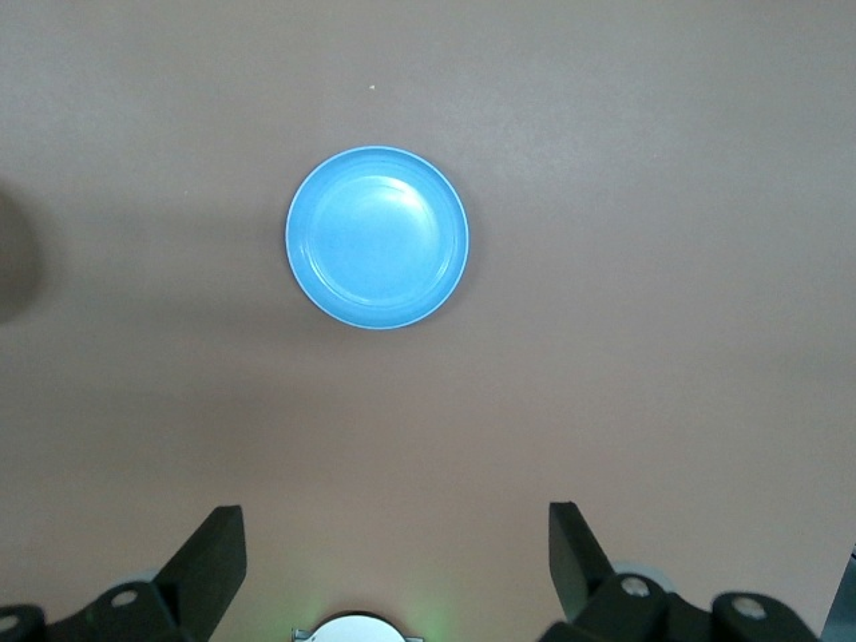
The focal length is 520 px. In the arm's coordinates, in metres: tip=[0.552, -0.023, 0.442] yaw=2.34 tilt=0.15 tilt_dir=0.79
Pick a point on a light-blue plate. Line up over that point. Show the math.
Light-blue plate: pixel (376, 226)
Going straight down, the gripper lands at: (416, 276)
Offset right in the picture ≈ -0.043 m
Offset up in the picture ≈ 0.055 m
Picture right, in the arm's axes = (cos(yaw), sin(yaw)) = (cos(2.34), sin(2.34)) = (-0.696, 0.718)
Picture up, in the arm's axes = (-sin(yaw), cos(yaw)) = (-0.718, -0.696)
Move = offset right · picture right + offset up · picture up = -0.043 · (-0.696, 0.718) + 0.055 · (-0.718, -0.696) = (-0.010, -0.069) m
New position = tip + move = (0.552, -0.023) + (-0.010, -0.069) = (0.542, -0.092) m
Length of the move = √((-0.010)² + (-0.069)²) = 0.070 m
Lined up before the move (within 0.02 m)? 0.070 ≥ 0.02, so no
